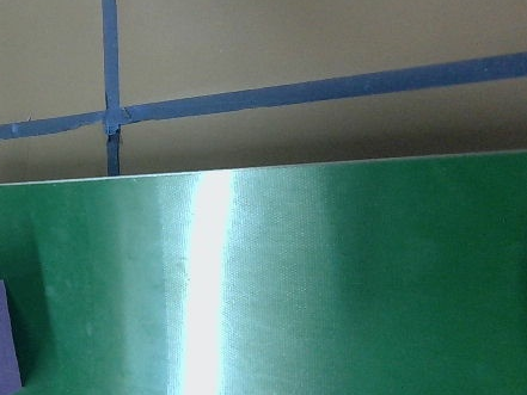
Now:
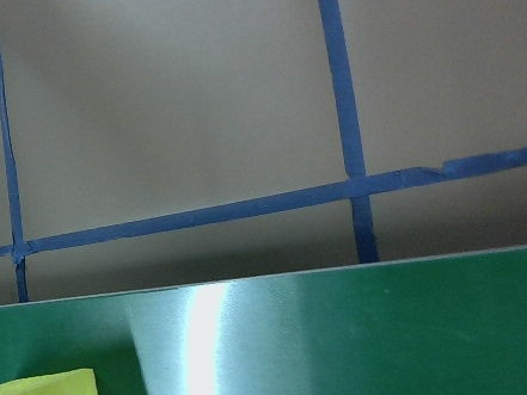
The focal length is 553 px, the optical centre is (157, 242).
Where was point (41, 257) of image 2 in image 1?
[143, 127]
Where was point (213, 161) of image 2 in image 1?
[410, 7]
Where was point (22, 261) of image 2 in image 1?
[116, 132]
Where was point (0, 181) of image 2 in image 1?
[93, 29]
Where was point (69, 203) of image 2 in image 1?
[189, 59]
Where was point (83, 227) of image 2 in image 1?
[205, 91]
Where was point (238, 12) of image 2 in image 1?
out of view
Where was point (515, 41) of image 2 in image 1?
out of view
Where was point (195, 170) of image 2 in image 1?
[381, 18]
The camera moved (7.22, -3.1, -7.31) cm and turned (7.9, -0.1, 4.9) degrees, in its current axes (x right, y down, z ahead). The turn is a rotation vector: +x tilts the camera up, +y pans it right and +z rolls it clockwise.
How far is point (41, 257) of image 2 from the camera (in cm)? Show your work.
Same point in image 1: (143, 127)
Lens distortion: small
Corrected for the turn = (143, 127) rotated by (-7.9, 0.1, -4.9) degrees = (138, 206)
Parallax in x = 138 − 41 = 97 px
Pixels from centre = 138 − 157 = -19 px
Depth = (focal length × move right − pixels from centre × move ahead) / parallax = (553 × 7.22 − (-19) × (-7.31)) / 97 = (3992.66 − 138.89) / 97 = 3853.77 / 97 = 39.7 cm
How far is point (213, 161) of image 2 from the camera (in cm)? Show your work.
Same point in image 1: (410, 7)
Lens distortion: small
Corrected for the turn = (410, 7) rotated by (-7.9, 0.1, -4.9) degrees = (382, 73)
Parallax in x = 382 − 213 = 169 px
Pixels from centre = 382 − 157 = 225 px
Depth = (focal length × move right − pixels from centre × move ahead) / parallax = (553 × 7.22 − 225 × (-7.31)) / 169 = (3992.66 − (-1644.75)) / 169 = 5637.41 / 169 = 33.4 cm
